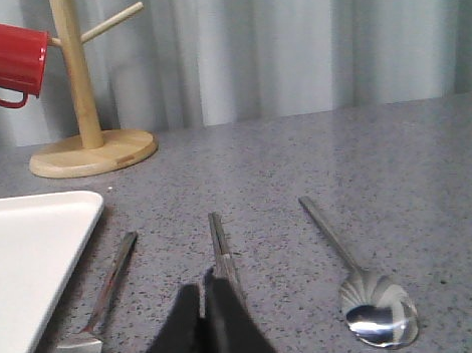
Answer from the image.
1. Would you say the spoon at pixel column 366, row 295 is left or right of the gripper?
Right
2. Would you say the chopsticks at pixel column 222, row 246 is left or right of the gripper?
Right
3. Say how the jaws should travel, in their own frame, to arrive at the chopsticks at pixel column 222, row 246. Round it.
Right 1 cm / down 9 cm / forward 21 cm
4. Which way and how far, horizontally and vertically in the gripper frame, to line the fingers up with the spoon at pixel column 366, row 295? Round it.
Right 9 cm / down 8 cm
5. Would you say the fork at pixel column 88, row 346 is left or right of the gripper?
Left
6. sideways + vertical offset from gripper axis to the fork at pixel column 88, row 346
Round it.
Left 6 cm / down 9 cm
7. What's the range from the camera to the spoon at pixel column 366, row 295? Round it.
About 27 cm
